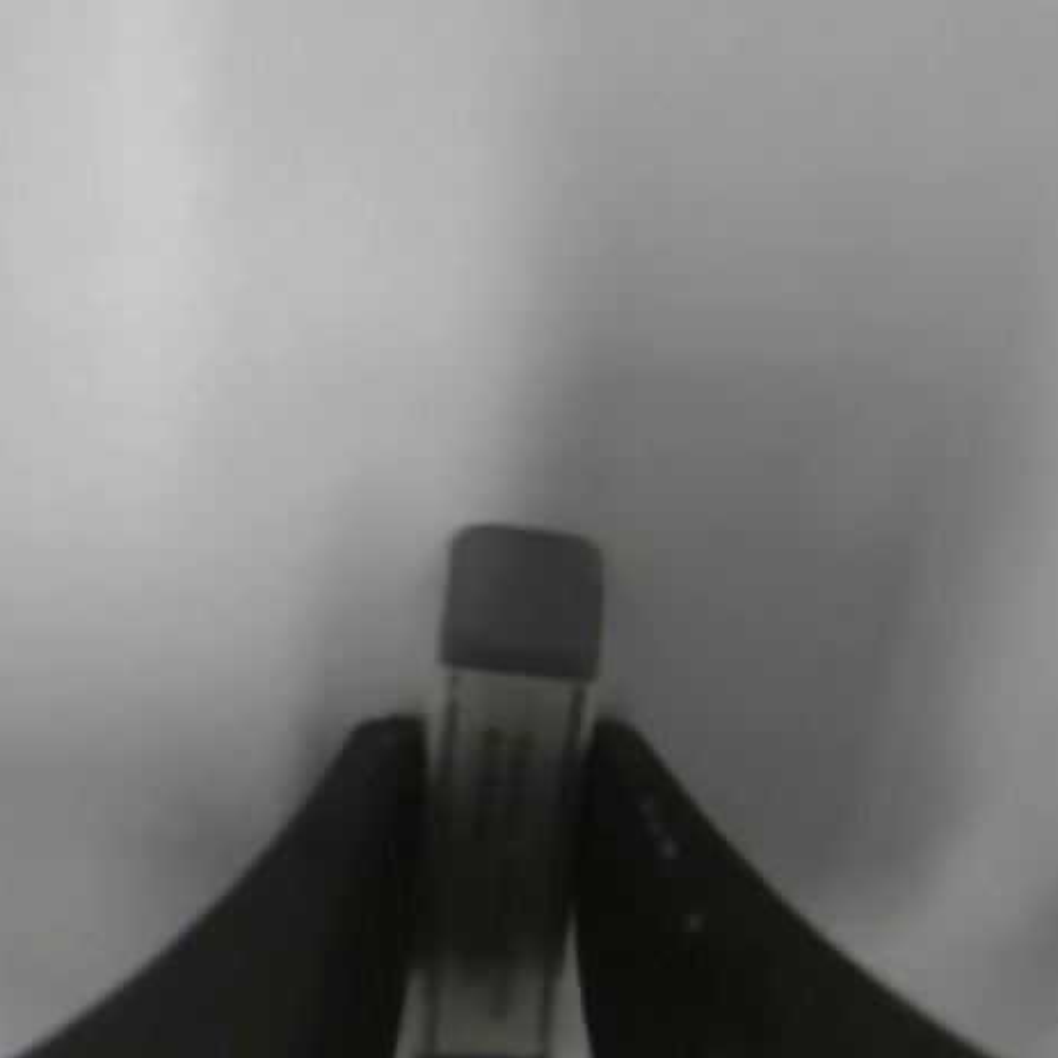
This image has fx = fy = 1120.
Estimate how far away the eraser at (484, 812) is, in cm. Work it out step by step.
Real span ~ 1.4 cm
Edge pixels: (431, 808), (572, 821)
Apparent span = sqrt((572 - 431)**2 + (821 - 808)**2) = 142 px
Distance from the camera = focal length * real span / apparent span = 1120 * 1.4 / 142 = 11.0 cm
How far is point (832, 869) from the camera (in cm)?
12.8
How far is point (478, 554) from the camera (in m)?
0.109
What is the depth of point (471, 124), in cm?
10.0
